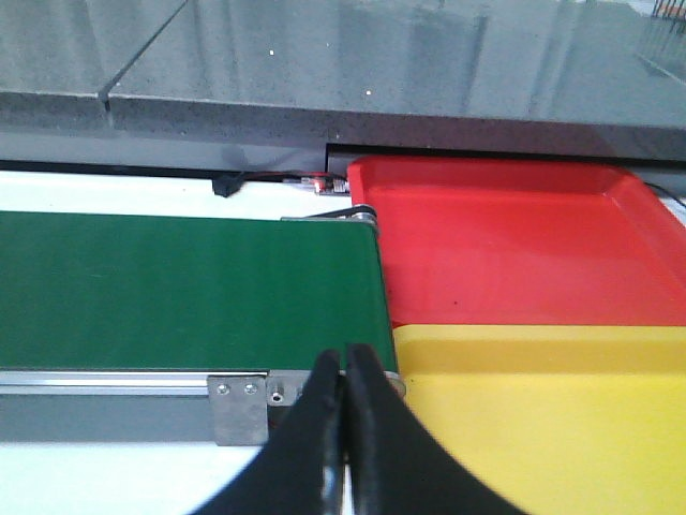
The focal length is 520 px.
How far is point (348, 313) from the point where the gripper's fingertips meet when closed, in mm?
229

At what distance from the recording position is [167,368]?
0.304 meters

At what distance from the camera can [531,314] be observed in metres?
0.455

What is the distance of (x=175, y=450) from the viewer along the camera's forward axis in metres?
0.341

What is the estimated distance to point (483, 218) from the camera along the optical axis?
1.861ft

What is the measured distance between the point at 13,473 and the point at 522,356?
345 millimetres

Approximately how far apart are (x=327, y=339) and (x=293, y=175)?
310 millimetres

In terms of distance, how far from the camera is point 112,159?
0.588 m

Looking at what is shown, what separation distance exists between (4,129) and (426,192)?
1.478 ft

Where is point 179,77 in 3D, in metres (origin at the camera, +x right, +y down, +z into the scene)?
(-0.181, -0.182, 0.570)

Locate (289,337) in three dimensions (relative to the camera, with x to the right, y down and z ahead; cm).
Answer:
(-3.5, 5.7, 32.7)

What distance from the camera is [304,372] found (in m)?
0.307

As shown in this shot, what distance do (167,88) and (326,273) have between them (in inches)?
11.80

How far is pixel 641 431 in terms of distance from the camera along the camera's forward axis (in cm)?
36.7

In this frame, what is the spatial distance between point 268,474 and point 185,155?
561mm

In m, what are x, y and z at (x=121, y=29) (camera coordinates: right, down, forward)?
(-0.291, -0.280, 0.685)

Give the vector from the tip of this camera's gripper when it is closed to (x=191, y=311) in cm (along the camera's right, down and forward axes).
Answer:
(-10.1, 1.0, 22.2)

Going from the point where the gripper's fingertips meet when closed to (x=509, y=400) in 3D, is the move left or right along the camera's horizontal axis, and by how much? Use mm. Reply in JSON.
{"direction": "right", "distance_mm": 117}

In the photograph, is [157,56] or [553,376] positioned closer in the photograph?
[553,376]

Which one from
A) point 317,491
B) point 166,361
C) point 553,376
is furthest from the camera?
point 553,376

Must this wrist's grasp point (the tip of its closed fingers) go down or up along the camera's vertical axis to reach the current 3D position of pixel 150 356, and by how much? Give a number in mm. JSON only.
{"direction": "down", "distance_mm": 33}

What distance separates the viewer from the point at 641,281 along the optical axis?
1.649 feet

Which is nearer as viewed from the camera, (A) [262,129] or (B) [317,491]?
(B) [317,491]

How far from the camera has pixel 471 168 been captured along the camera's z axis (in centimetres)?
58.8

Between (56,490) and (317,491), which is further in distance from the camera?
(56,490)

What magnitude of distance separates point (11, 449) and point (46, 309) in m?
0.090

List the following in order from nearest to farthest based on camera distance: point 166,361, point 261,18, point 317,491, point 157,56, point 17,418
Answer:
point 317,491 < point 166,361 < point 17,418 < point 157,56 < point 261,18
